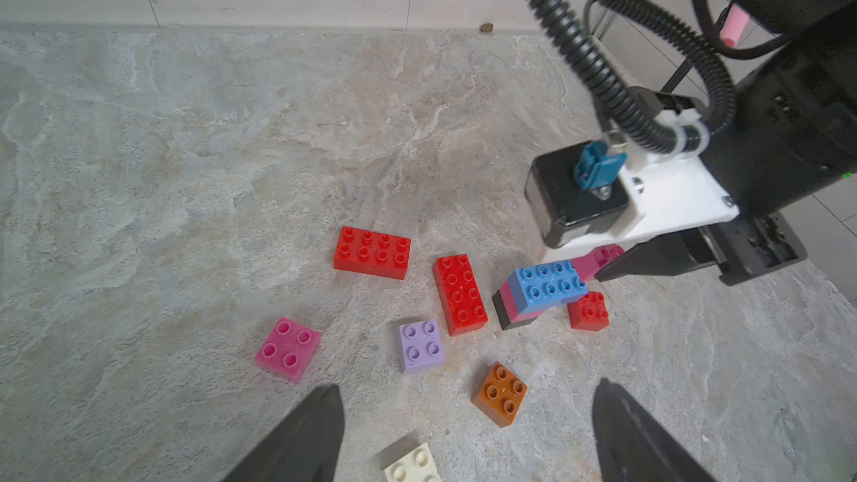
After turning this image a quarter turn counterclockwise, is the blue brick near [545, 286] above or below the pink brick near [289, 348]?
Above.
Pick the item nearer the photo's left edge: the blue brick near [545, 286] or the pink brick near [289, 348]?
The pink brick.
